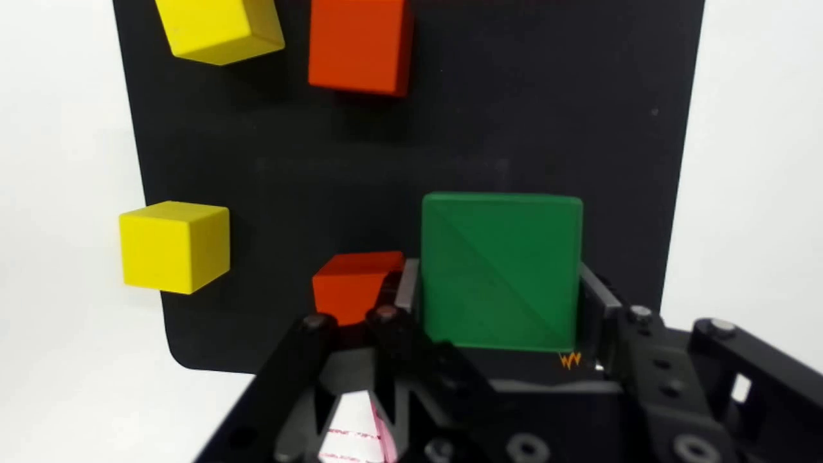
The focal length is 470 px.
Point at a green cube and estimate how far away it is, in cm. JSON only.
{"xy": [498, 238], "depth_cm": 15.4}
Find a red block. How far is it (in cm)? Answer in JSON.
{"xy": [361, 27], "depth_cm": 24.6}
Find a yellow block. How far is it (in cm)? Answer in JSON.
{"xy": [172, 232], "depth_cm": 29.1}
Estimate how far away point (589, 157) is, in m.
0.297
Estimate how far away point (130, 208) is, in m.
0.354
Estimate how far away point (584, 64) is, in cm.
28.4
